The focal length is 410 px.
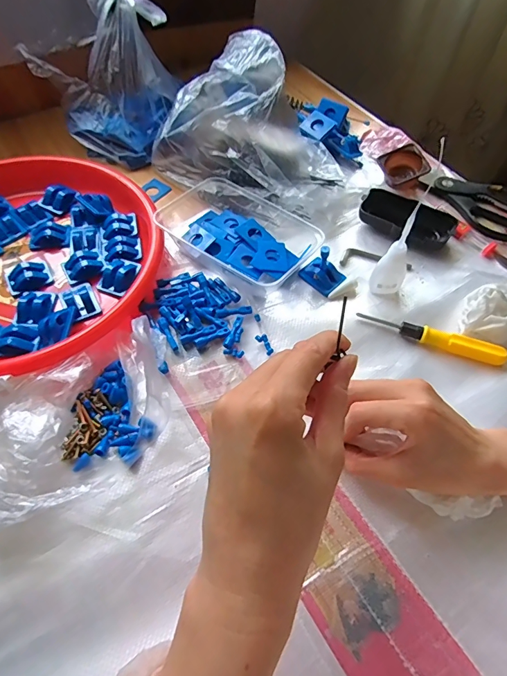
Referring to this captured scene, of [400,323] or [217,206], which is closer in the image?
[400,323]

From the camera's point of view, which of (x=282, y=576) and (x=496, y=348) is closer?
(x=282, y=576)

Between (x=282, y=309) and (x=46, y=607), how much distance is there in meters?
0.318

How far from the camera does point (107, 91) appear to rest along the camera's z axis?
521 mm

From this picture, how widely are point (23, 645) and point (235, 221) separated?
1.398ft

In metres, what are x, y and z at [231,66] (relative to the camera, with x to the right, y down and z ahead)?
(-0.025, -0.308, 0.461)

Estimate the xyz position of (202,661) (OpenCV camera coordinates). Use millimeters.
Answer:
(-22, 141, 177)

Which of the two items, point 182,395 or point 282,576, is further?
point 182,395

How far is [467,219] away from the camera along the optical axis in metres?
0.507

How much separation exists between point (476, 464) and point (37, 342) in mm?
395

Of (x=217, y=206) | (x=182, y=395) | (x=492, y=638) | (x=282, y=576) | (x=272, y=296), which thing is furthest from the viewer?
(x=217, y=206)

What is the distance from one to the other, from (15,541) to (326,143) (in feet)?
1.854

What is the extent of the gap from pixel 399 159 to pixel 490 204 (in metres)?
0.129

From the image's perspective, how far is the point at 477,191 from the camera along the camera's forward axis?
0.528 metres

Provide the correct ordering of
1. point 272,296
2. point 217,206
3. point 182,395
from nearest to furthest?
1. point 182,395
2. point 272,296
3. point 217,206

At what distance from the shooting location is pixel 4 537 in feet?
1.006

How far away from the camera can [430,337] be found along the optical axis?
0.404 meters

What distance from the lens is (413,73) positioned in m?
1.065

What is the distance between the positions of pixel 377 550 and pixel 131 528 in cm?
18.9

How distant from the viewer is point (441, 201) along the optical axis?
529 millimetres

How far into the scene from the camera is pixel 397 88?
1.110 metres

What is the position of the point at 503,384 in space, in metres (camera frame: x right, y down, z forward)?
(0.238, 0.045, 0.386)

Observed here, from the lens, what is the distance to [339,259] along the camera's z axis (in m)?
0.471
